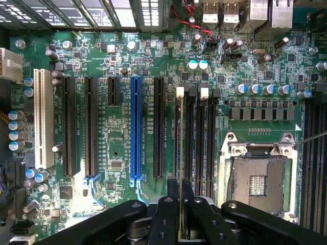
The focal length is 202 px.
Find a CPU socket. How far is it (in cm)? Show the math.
Pixel: (258, 179)
Opposite edges: (218, 176), (297, 177)
Apparent size = sqrt((297 - 218)**2 + (177 - 176)**2) = 79 px
Physical size ~ 7.7 cm
Distance from the camera = focal length * physical size / apparent size = 202 * 7.7 / 79 = 19.7 cm
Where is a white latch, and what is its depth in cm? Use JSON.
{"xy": [179, 91], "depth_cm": 17.0}
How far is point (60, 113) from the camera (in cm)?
18.4
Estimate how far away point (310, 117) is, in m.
0.19
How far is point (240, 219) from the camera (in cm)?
9.4
